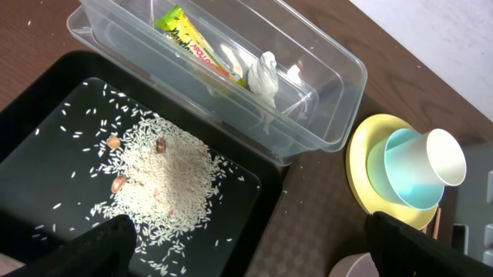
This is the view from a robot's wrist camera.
How long is a straight line from the fingertips to the black tray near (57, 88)? Give it in cm.
About 27.0 centimetres.
